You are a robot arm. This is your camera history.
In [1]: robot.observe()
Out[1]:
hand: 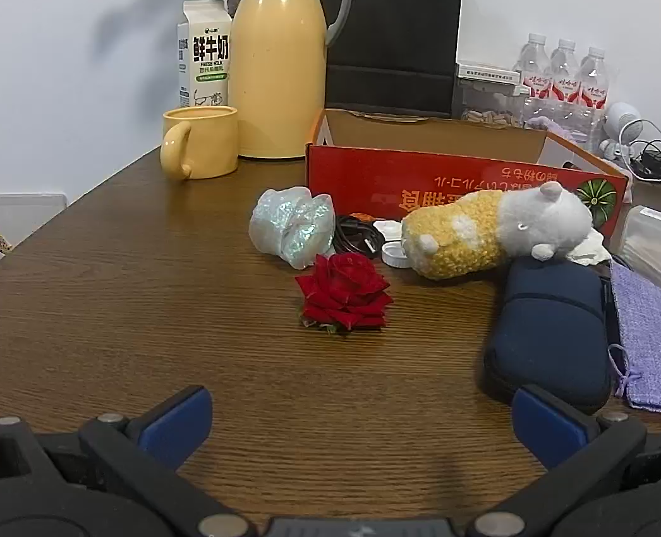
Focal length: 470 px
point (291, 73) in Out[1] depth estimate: 58.7 centimeters
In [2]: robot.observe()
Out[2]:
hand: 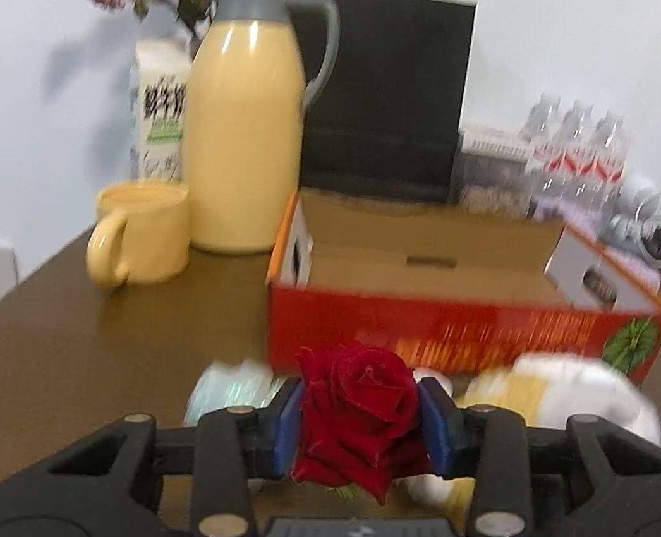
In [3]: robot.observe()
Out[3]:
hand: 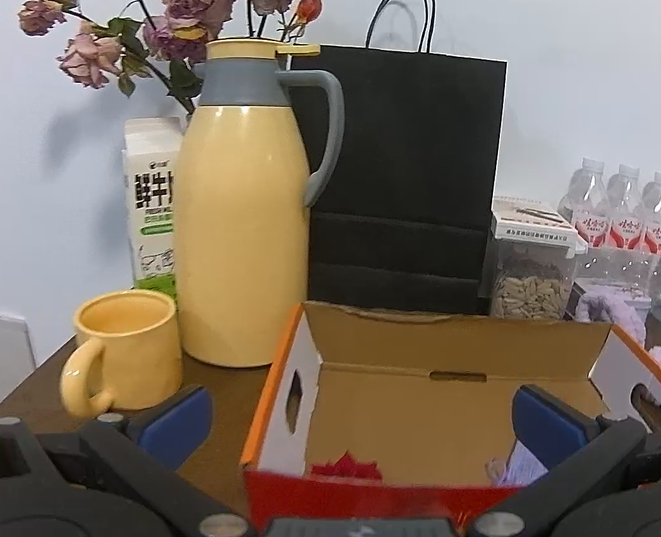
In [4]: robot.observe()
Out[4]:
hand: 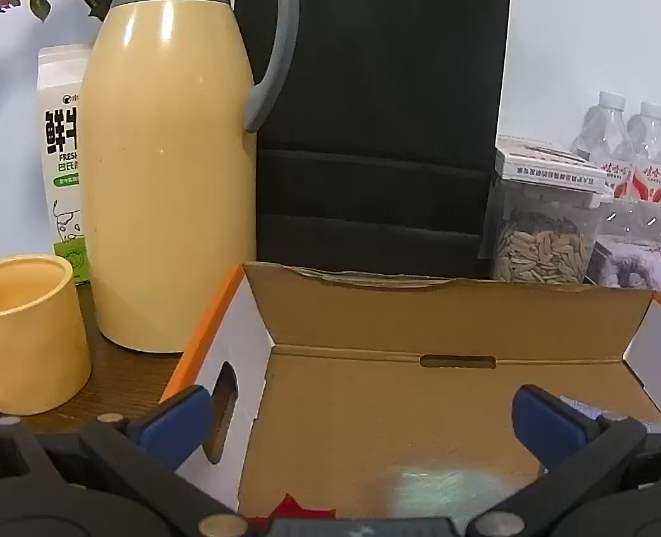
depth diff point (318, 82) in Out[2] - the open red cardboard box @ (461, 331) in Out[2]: 15.7 centimeters
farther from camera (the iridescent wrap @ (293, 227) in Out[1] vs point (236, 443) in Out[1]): the iridescent wrap @ (293, 227) in Out[1]
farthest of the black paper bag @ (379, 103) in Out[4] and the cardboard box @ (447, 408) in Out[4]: the black paper bag
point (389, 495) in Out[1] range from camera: 18.2 centimeters
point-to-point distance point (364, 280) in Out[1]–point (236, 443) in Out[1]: 12.6 centimeters
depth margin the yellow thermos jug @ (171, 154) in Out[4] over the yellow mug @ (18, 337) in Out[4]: 5.0 centimeters
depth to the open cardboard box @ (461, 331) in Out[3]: 44.3 centimeters
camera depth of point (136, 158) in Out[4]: 28.3 centimeters
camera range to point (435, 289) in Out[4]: 32.3 centimeters
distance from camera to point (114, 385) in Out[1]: 23.5 centimeters
